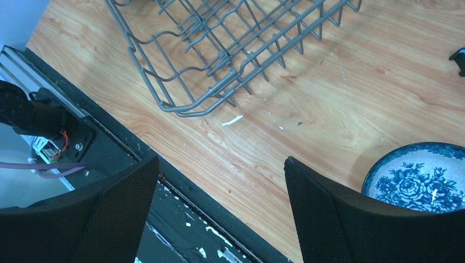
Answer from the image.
fingertips to the blue-patterned bowl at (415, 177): 23 cm
